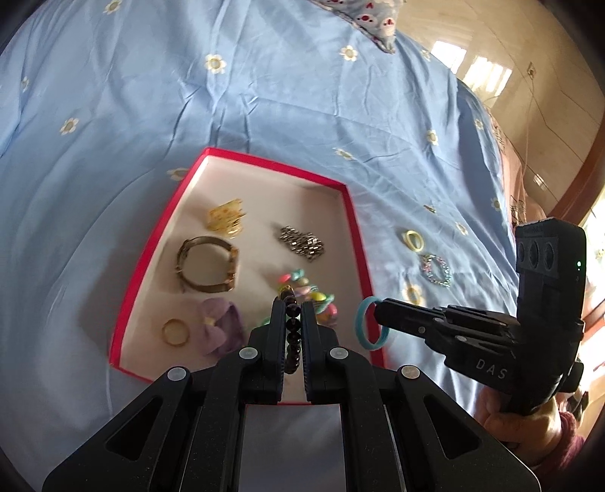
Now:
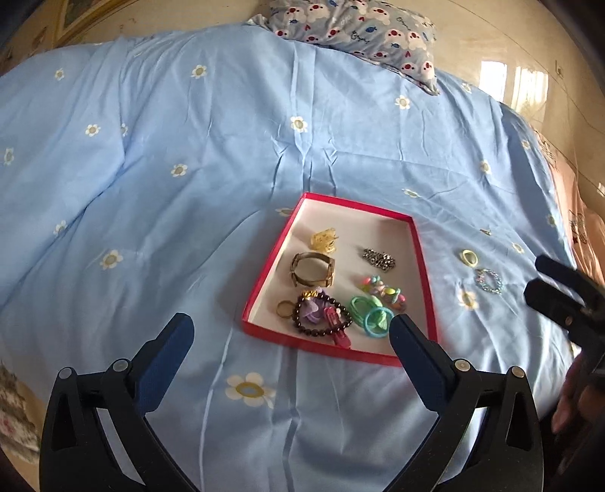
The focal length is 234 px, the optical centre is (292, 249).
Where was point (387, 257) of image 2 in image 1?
[313, 241]
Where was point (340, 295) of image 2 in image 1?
[247, 303]
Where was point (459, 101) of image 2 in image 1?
[415, 65]
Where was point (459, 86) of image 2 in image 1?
[418, 52]
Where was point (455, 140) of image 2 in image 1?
[403, 104]
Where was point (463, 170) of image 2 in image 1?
[407, 136]
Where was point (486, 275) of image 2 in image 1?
[433, 262]
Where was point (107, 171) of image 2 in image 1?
[1, 139]
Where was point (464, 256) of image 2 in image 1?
[408, 238]
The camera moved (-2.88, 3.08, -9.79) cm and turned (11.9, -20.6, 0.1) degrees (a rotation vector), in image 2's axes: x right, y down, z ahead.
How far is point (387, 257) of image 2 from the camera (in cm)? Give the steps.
Match in image 1: (313, 241)
Lens distortion: small
Corrected for the turn = (313, 241) rotated by (-11.9, 20.6, -0.1) degrees = (406, 292)
Disparity in y = 292 − 257 = 35 px
Pixels from centre = 292 − 249 = 43 px
Depth = (focal length × move down − pixels from centre × move ahead) ÷ disparity = (234 × 3.08 − 43 × (-9.79)) ÷ 35 = (720.72 − (-420.97)) ÷ 35 = 1141.69 ÷ 35 = 32.6 cm
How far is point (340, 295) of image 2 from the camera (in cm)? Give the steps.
Match in image 1: (247, 303)
Lens distortion: small
Corrected for the turn = (247, 303) rotated by (-11.9, 20.6, -0.1) degrees = (332, 358)
Disparity in y = 358 − 295 = 63 px
Pixels from centre = 358 − 249 = 109 px
Depth = (focal length × move down − pixels from centre × move ahead) ÷ disparity = (234 × 3.08 − 109 × (-9.79)) ÷ 63 = (720.72 − (-1067.11)) ÷ 63 = 1787.83 ÷ 63 = 28.4 cm
